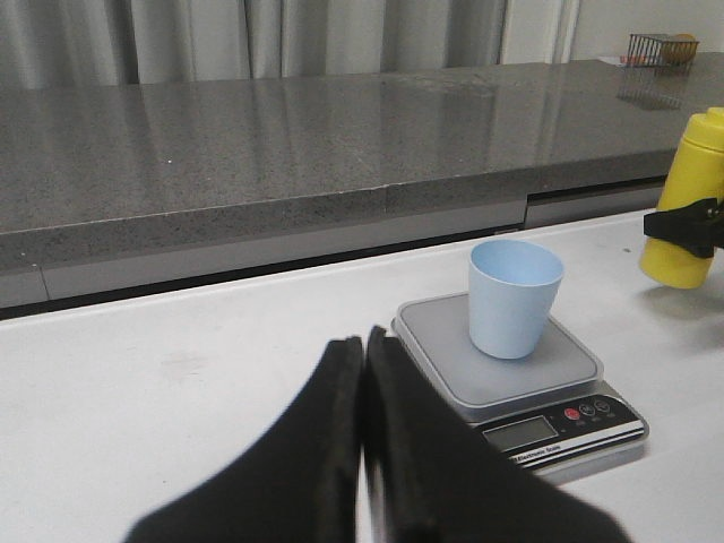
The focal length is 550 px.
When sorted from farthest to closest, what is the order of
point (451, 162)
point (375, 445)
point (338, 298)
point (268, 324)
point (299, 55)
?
point (299, 55), point (451, 162), point (338, 298), point (268, 324), point (375, 445)

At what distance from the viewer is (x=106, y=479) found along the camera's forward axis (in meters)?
0.408

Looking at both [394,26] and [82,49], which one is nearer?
[82,49]

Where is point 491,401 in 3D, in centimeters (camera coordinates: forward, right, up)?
(43.4, 10.0, -12.1)

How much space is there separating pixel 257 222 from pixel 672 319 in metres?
0.457

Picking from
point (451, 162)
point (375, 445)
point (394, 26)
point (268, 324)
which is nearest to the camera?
point (375, 445)

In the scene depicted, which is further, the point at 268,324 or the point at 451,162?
the point at 451,162

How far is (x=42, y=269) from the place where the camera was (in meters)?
0.568

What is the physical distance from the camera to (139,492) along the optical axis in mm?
398

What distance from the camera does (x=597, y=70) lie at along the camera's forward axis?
127.0 centimetres

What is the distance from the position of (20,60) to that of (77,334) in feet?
2.249

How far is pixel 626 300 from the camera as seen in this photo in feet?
2.036

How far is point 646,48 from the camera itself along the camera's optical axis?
132.6 centimetres

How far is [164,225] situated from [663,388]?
1.661 feet

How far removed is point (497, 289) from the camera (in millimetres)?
434

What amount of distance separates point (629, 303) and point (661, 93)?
0.661 meters

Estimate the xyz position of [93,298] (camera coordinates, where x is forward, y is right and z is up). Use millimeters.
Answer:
(606, -292, -56)

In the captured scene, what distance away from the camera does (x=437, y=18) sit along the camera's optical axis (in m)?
1.244

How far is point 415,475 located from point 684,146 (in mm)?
558

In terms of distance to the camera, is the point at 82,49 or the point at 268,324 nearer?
the point at 268,324

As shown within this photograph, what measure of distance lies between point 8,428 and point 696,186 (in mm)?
630

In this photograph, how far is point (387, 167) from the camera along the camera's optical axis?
2.330 feet

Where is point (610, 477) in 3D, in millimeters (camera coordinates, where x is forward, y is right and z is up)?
(415, 183, -172)
